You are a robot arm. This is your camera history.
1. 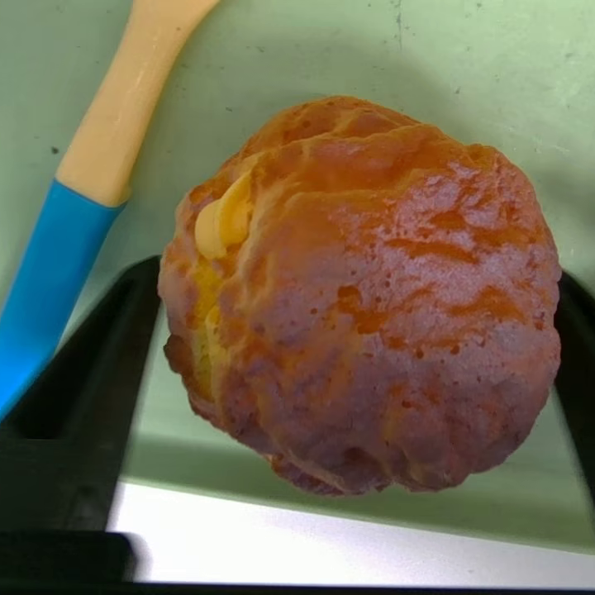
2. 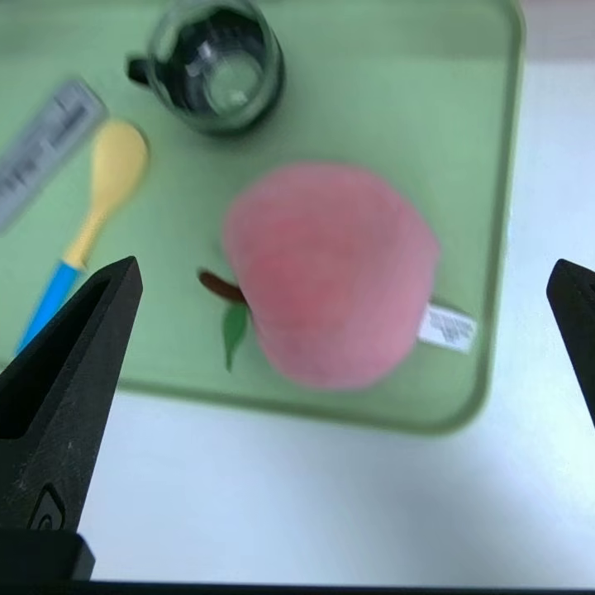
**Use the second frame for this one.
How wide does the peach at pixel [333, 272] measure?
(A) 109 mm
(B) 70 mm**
A

